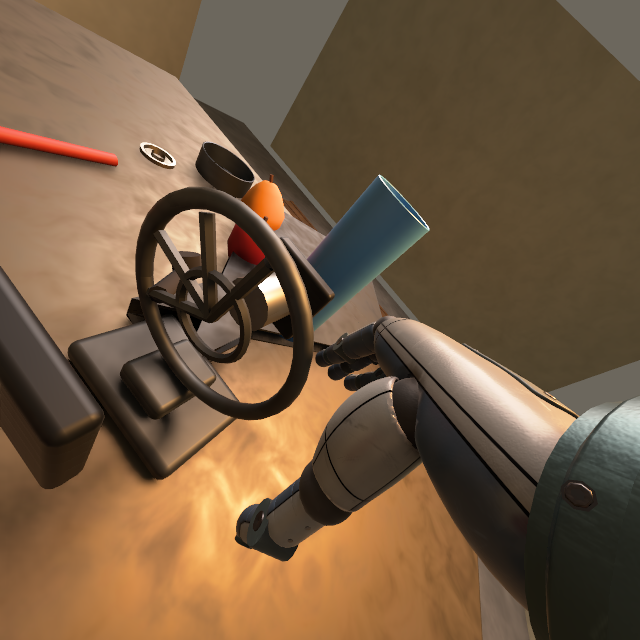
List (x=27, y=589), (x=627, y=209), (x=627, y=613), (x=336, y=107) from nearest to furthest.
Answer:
(x=627, y=613)
(x=27, y=589)
(x=627, y=209)
(x=336, y=107)

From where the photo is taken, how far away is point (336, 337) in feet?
1.843

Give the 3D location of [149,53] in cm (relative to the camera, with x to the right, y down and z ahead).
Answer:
(-146.7, -229.3, 213.0)

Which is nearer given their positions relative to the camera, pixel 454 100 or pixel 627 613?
pixel 627 613

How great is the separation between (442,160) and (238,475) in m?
3.843

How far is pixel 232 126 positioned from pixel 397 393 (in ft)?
14.695

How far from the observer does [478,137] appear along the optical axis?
9.300 feet

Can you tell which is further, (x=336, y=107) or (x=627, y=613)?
(x=336, y=107)

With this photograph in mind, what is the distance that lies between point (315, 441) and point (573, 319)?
12.870 feet

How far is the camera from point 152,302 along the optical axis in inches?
10.58

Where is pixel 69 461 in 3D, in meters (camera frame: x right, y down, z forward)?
(-0.120, 0.068, 0.118)

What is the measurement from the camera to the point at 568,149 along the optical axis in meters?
2.543

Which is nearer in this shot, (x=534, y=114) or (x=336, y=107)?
(x=534, y=114)

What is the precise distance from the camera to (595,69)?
91.16 inches

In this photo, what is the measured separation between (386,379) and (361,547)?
419 mm

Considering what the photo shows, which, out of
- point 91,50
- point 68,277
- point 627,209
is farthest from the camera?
point 627,209

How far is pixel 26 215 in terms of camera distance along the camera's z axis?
330 millimetres

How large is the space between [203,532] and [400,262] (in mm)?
3777

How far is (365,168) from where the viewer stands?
3.480 m

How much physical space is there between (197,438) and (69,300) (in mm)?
234

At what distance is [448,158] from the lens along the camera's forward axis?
301.8 centimetres

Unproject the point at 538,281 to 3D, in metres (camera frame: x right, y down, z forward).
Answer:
(2.623, -0.462, 2.972)

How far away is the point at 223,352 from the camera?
15.77 inches
